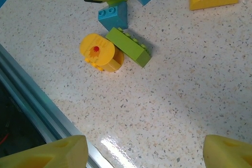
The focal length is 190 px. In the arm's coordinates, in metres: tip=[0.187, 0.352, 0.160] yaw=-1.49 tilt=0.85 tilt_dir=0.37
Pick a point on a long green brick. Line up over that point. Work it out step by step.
Long green brick: pixel (129, 46)
Going straight down, the gripper lands at: (183, 143)
Gap right in the picture ≈ -0.057 m
Gap up in the picture ≈ 0.122 m
Picture right, in the arm's axes = (cos(yaw), sin(yaw)) = (cos(-1.49), sin(-1.49)) = (0.081, -0.997)
Picture up, in the arm's axes = (-sin(yaw), cos(yaw)) = (0.997, 0.081)
Move = gap right × picture right + gap up × picture up = -0.057 × (0.081, -0.997) + 0.122 × (0.997, 0.081) = (0.117, 0.067) m
Goal = tip + move = (0.187, 0.352) + (0.117, 0.067) = (0.304, 0.419) m
Distance to move = √(0.117² + 0.067²) = 0.135 m
Already lined up (within 0.02 m)? 0.135 ≥ 0.02, so no
